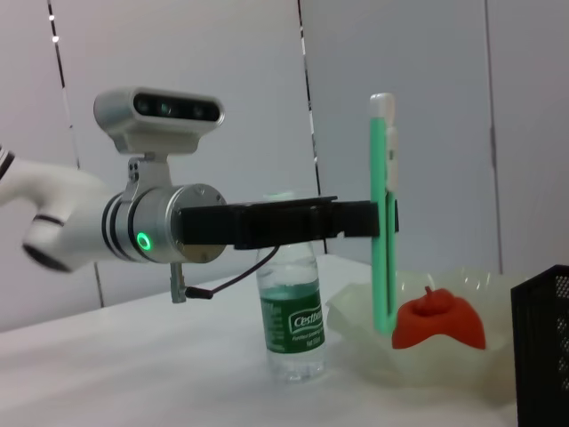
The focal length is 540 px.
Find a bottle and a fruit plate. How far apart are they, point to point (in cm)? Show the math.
Bottle: pixel (287, 280), depth ~ 51.2 cm
Fruit plate: pixel (441, 360), depth ~ 44.4 cm
Difference in the image plane ~ 13.9 cm
Depth difference = 51.2 - 44.4 = 6.8 cm
Total distance = sqrt(difference in the image plane**2 + depth difference**2) = sqrt(13.9**2 + 6.8**2) = 15.5 cm
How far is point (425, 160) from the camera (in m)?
0.752
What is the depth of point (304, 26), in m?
0.978
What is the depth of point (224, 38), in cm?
93.1
